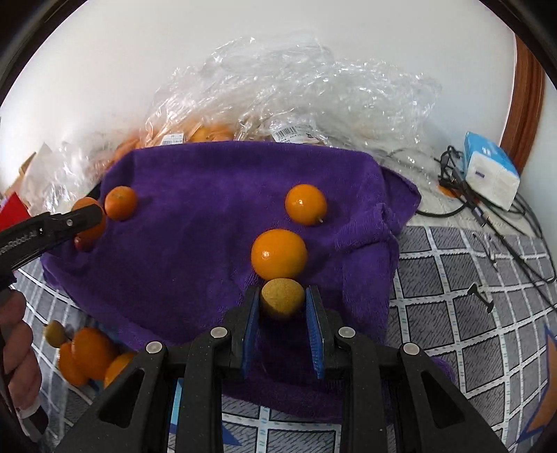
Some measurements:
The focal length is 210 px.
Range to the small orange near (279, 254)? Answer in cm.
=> 12.3
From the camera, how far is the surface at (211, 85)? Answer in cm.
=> 25.1
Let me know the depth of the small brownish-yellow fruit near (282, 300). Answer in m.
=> 0.108
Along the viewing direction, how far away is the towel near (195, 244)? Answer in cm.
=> 16.2
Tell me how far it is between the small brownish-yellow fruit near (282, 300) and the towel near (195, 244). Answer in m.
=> 0.092
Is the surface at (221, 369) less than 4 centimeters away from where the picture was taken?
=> No
